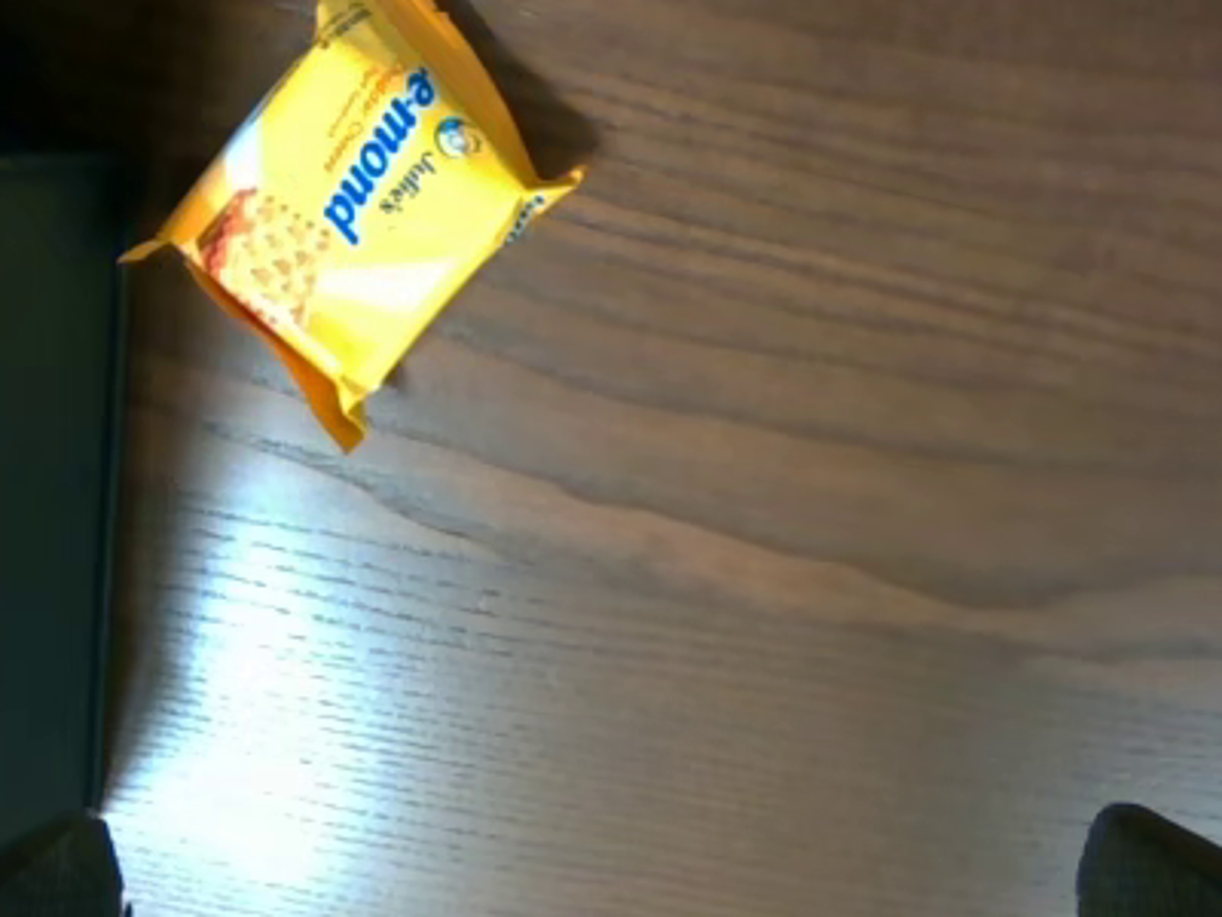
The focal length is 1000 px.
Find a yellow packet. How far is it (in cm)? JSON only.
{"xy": [371, 184], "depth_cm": 18.7}
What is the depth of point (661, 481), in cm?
23.5
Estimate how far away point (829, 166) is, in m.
0.21
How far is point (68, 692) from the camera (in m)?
0.23
